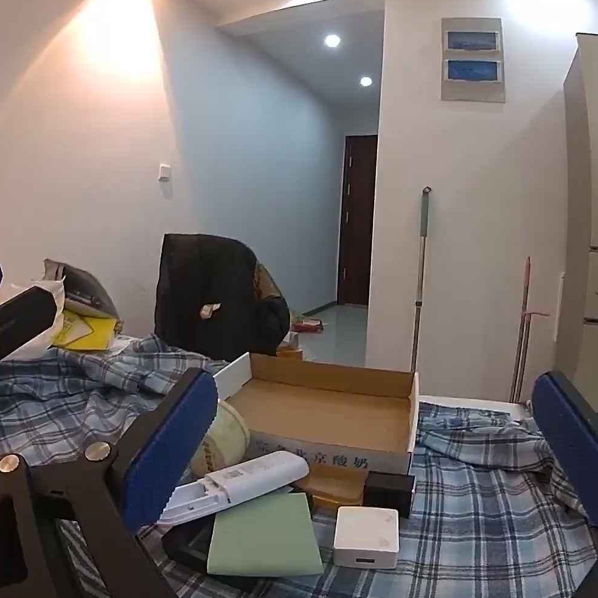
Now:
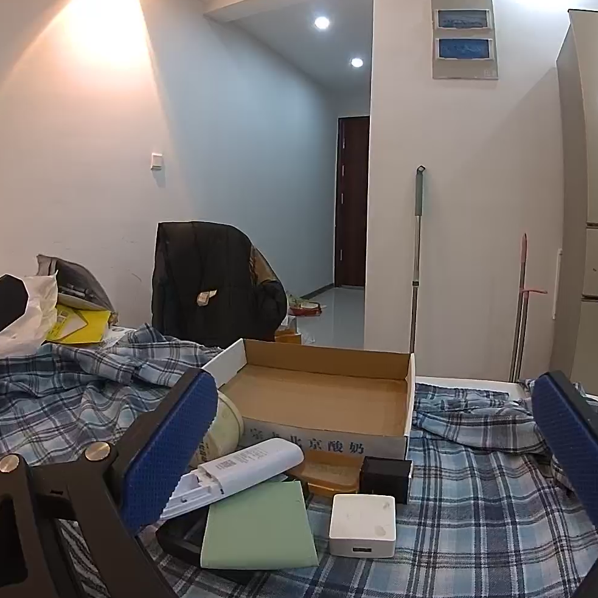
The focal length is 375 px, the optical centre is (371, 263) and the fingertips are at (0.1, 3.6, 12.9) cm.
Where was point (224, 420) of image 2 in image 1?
[231, 431]
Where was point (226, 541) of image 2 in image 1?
[231, 548]
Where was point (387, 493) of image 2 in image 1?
[390, 506]
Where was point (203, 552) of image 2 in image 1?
[209, 559]
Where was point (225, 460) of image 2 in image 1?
[231, 470]
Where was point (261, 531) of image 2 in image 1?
[266, 539]
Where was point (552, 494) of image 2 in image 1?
[550, 510]
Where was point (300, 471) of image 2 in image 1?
[305, 484]
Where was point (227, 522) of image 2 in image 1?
[232, 531]
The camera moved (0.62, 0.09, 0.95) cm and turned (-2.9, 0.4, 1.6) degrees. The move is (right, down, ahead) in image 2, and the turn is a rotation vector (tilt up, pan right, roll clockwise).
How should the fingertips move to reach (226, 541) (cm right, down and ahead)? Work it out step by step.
Match in image 1: (231, 548)
Lens distortion: too large to triangulate
Depth ≈ 17.1 cm
Right of the camera ≈ -9.0 cm
Down from the camera ≈ 17.2 cm
Offset = (right, down, depth) - fingertips = (-9.0, 17.2, 17.1) - (0.1, 3.6, 12.9) = (-9.1, 13.6, 4.2) cm
Would the fingertips close on that exact spot? no
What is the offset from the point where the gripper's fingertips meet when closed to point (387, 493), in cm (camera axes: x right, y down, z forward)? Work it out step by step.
Match in image 1: (390, 506)
Lens distortion: too large to triangulate
Depth ≈ 25.5 cm
Right of the camera ≈ 1.3 cm
Down from the camera ≈ 18.1 cm
Offset = (right, down, depth) - fingertips = (1.3, 18.1, 25.5) - (0.1, 3.6, 12.9) = (1.2, 14.5, 12.6) cm
Would the fingertips close on that exact spot? no
